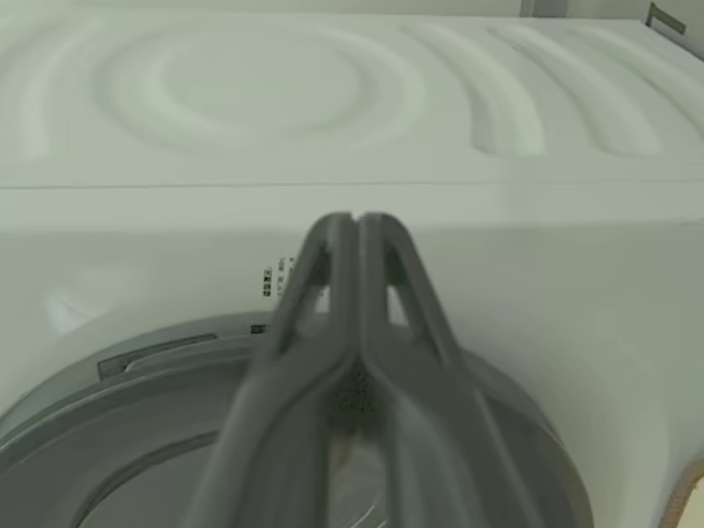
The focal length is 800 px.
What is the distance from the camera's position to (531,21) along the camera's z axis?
68.3cm

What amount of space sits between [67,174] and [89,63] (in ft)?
0.436

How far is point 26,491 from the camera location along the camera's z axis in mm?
454

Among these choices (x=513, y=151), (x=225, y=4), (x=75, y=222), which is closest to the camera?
(x=75, y=222)

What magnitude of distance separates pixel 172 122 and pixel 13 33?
19.8 cm

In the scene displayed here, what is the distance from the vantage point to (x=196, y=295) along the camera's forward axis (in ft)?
1.449

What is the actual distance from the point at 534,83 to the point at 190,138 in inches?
10.19

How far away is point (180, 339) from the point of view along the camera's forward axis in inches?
17.25

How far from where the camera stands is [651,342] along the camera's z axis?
53.7 cm

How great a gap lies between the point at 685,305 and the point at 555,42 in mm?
243

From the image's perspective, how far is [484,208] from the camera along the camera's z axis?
0.452 meters

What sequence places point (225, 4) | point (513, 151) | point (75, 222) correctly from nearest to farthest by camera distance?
1. point (75, 222)
2. point (513, 151)
3. point (225, 4)

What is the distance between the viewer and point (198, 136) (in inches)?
18.41

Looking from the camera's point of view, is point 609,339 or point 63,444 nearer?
point 63,444

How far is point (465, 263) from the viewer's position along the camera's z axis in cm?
47.0

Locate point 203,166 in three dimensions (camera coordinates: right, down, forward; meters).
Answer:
(-0.084, -0.055, 0.442)

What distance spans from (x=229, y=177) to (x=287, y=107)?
0.303 ft

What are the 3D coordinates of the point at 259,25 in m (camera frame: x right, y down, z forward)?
(-0.074, -0.190, 0.616)

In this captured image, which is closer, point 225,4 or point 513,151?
point 513,151

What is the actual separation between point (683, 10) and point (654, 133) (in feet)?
1.078

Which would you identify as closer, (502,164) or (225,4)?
(502,164)

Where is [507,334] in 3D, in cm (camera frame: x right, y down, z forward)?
(9.7, 4.3, 51.1)

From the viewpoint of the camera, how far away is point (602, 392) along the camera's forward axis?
1.836ft
